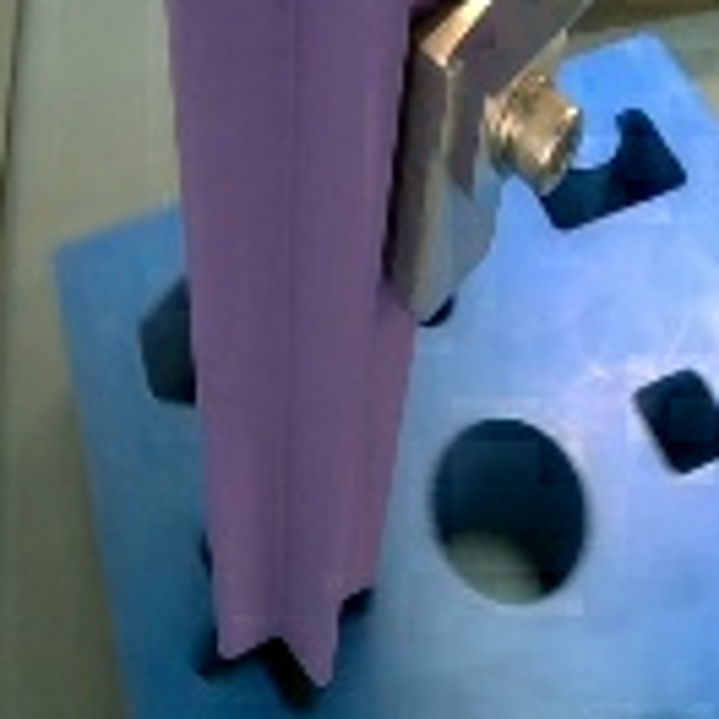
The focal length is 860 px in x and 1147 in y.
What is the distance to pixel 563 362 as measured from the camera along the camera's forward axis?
257mm

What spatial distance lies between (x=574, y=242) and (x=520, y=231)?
0.017 m

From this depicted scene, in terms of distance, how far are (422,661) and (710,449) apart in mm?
104

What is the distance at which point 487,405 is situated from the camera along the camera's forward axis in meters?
0.249

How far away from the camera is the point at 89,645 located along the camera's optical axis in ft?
0.874

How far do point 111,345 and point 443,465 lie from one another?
0.104 metres

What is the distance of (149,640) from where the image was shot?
0.216 meters

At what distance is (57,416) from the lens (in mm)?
306

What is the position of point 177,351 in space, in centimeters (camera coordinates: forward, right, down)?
(28.4, -6.1, -0.2)

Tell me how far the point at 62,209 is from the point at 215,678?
0.654 ft

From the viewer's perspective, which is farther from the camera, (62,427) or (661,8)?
(661,8)

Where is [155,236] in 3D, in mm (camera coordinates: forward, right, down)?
(280, -68, -31)

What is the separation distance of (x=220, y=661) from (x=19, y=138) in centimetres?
23.6

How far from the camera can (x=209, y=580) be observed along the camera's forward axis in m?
0.224

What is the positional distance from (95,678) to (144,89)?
212mm

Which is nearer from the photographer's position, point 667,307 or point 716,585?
point 716,585

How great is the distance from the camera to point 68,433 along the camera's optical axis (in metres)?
0.303

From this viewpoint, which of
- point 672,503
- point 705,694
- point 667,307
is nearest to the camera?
point 705,694

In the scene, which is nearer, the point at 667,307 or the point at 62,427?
the point at 667,307

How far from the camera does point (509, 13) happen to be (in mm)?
104

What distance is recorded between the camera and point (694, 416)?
260mm

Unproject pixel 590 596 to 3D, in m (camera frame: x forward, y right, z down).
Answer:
(0.223, 0.059, 0.046)

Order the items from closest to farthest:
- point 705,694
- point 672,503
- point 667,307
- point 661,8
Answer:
1. point 705,694
2. point 672,503
3. point 667,307
4. point 661,8
